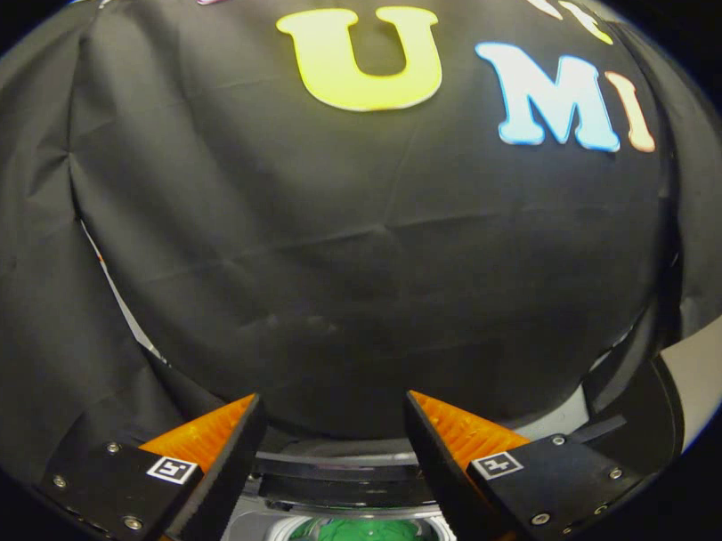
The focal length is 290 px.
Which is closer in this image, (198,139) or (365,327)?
(198,139)

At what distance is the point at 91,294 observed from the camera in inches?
15.13

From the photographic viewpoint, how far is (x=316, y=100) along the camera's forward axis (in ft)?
1.51

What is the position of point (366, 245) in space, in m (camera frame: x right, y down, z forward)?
(0.011, -0.060, 0.596)

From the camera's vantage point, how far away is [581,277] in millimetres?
650

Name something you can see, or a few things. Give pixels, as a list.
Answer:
- washing machine (338, 516)

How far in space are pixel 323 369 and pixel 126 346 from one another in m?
0.45

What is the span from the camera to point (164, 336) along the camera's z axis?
0.54 meters

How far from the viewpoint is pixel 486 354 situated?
64.0 cm

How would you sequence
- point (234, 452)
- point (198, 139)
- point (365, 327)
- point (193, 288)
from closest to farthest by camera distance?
point (234, 452) → point (198, 139) → point (193, 288) → point (365, 327)

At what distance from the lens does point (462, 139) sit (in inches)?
20.61

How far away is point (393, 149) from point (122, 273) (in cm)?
61.5

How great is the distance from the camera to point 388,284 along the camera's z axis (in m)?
0.64

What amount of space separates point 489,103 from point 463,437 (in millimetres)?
674

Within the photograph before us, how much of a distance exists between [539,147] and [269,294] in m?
0.72

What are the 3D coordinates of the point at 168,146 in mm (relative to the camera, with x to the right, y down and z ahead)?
(-348, -269, 406)

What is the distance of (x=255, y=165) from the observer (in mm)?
484

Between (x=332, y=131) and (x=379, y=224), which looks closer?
(x=332, y=131)
